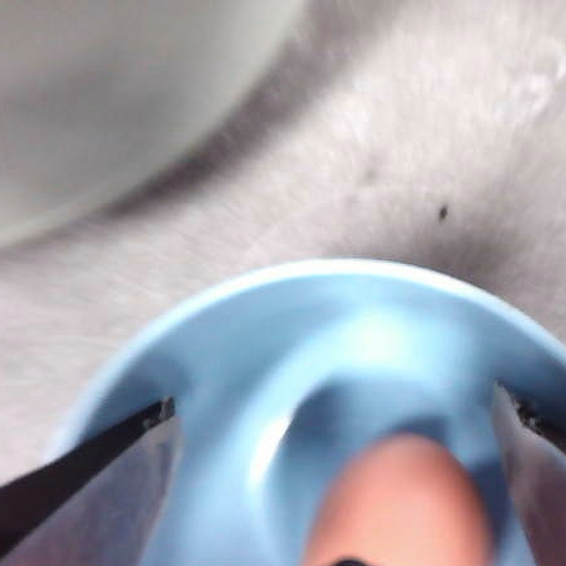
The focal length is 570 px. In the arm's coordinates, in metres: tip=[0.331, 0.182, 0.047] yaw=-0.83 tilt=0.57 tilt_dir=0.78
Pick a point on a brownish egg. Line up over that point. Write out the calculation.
Brownish egg: pixel (402, 522)
Where the gripper would land: (342, 413)
Offset right in the picture ≈ 0.013 m
Offset up in the picture ≈ -0.021 m
Picture right, in the arm's axes = (cos(yaw), sin(yaw)) = (cos(-0.83), sin(-0.83)) = (0.675, -0.738)
Picture up, in the arm's axes = (-sin(yaw), cos(yaw)) = (0.738, 0.675)
Move = offset right · picture right + offset up · picture up = 0.013 · (0.675, -0.738) + (-0.021) · (0.738, 0.675) = (-0.007, -0.024) m
Goal = tip + move = (0.331, 0.182) + (-0.007, -0.024) = (0.324, 0.158) m
Distance to move = √((-0.007)² + (-0.024)²) = 0.025 m
Lined up before the move (within 0.02 m)? 0.025 ≥ 0.02, so no
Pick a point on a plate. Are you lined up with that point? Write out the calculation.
Plate: pixel (217, 381)
Where the gripper would land: (342, 413)
Offset right in the picture ≈ -0.029 m
Offset up in the picture ≈ 0.008 m
Picture right, in the arm's axes = (cos(yaw), sin(yaw)) = (cos(-0.83), sin(-0.83)) = (0.675, -0.738)
Picture up, in the arm's axes = (-sin(yaw), cos(yaw)) = (0.738, 0.675)
Move = offset right · picture right + offset up · picture up = -0.029 · (0.675, -0.738) + 0.008 · (0.738, 0.675) = (-0.014, 0.027) m
Goal = tip + move = (0.331, 0.182) + (-0.014, 0.027) = (0.317, 0.209) m
Distance to move = √((-0.014)² + 0.027²) = 0.030 m
Lined up (within 0.02 m)? 0.030 ≥ 0.02, so no
